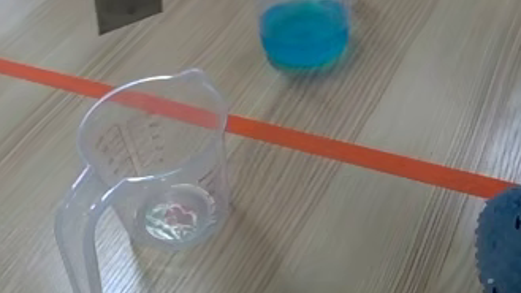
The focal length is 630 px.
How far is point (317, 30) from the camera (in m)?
0.502
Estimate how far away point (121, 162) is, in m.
0.427
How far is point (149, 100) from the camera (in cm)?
41.3
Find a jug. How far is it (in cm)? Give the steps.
Location: (151, 136)
Opposite edges: (86, 115), (183, 248)
Span in pixels = √((183 − 86)² + (248 − 115)²) = 165 px
Real span ≈ 10.6 cm
Depth = focal length × real span / span in pixels = 630 × 10.6 / 165 = 40.5 cm
